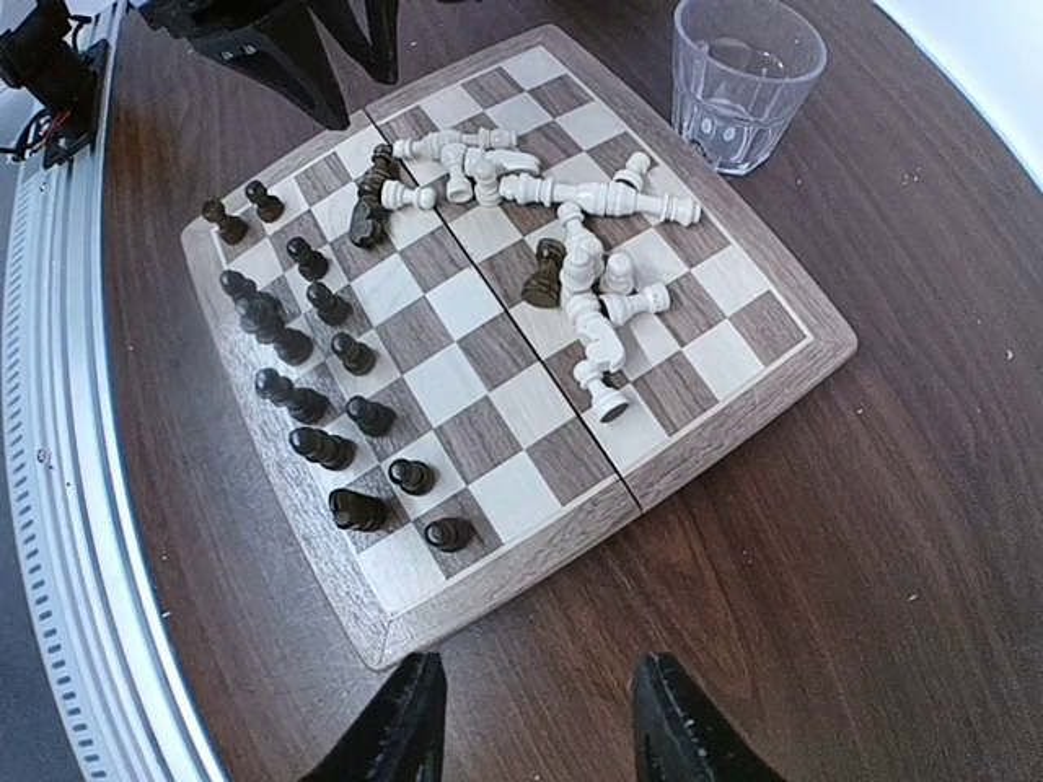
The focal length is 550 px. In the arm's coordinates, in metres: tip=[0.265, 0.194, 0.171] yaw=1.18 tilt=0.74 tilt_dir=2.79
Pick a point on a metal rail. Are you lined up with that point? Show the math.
Metal rail: at (124, 701)
Spot straight below the gripper: (552, 611)
Error right in the image ≈ -0.259 m
Error up in the image ≈ -0.081 m
Image right, in the arm's axes = (cos(yaw), sin(yaw)) = (cos(1.18), sin(1.18)) = (0.381, 0.925)
Image up, in the arm's axes = (-sin(yaw), cos(yaw)) = (-0.925, 0.381)
Move = error right × image right + error up × image up = -0.259 × (0.381, 0.925) + (-0.081) × (-0.925, 0.381) = (-0.024, -0.270) m
Goal = tip + move = (0.265, 0.194) + (-0.024, -0.270) = (0.241, -0.076) m
Length of the move = √((-0.024)² + (-0.270)²) = 0.271 m
Lined up (within 0.02 m)? 0.271 ≥ 0.02, so no
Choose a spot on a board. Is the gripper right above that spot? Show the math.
Board: at (473, 373)
Spot straight below the gripper: (552, 611)
Error right in the image ≈ -0.033 m
Error up in the image ≈ 0.110 m
Image right, in the arm's axes = (cos(yaw), sin(yaw)) = (cos(1.18), sin(1.18)) = (0.381, 0.925)
Image up, in the arm's axes = (-sin(yaw), cos(yaw)) = (-0.925, 0.381)
Move = error right × image right + error up × image up = -0.033 × (0.381, 0.925) + 0.110 × (-0.925, 0.381) = (-0.114, 0.011) m
Goal = tip + move = (0.265, 0.194) + (-0.114, 0.011) = (0.151, 0.205) m
Length of the move = √((-0.114)² + 0.011²) = 0.115 m
Lined up (within 0.02 m)? 0.115 ≥ 0.02, so no
